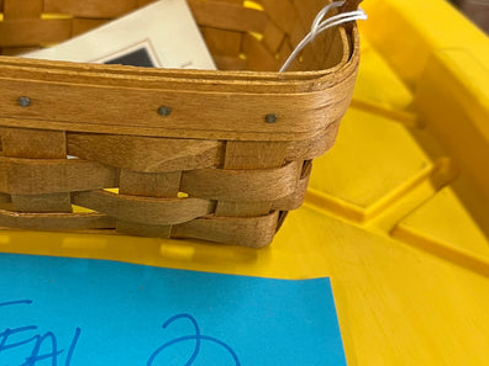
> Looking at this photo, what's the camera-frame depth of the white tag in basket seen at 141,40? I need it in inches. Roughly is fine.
The depth is 13 inches.
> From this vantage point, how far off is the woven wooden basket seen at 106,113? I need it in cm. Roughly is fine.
About 25 centimetres.
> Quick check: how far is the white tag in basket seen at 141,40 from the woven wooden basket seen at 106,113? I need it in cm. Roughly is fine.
They're about 9 centimetres apart.
